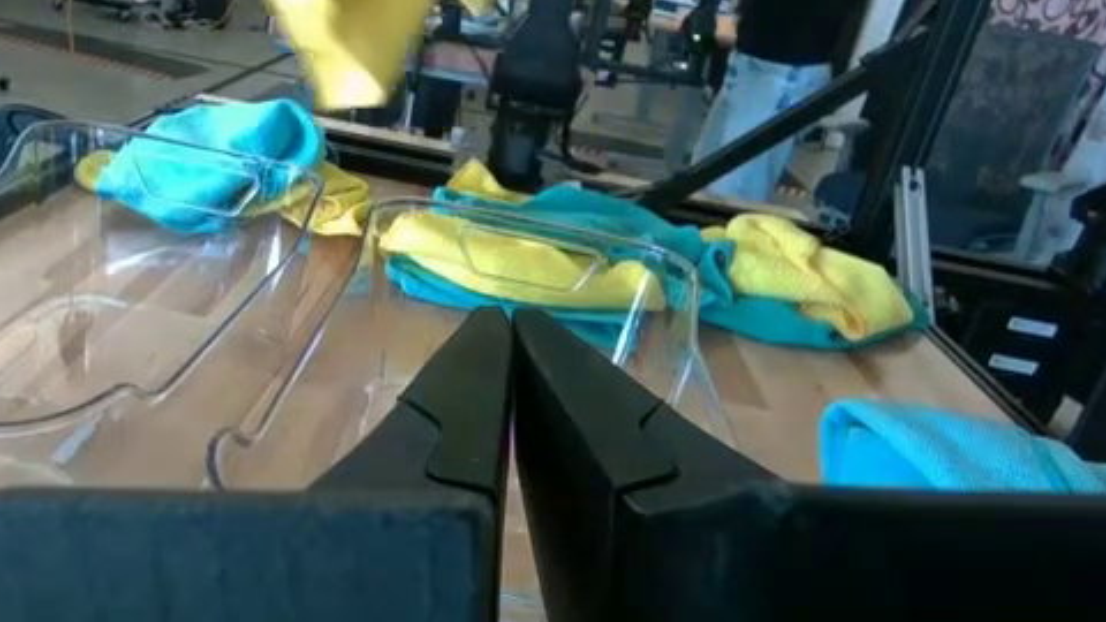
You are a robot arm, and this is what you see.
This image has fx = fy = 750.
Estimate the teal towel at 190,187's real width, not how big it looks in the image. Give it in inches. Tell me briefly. The width of the teal towel at 190,187 is 5.8 inches.
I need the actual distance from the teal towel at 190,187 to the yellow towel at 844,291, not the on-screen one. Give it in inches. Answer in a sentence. As the crow flies, the teal towel at 190,187 to the yellow towel at 844,291 is 19.6 inches.
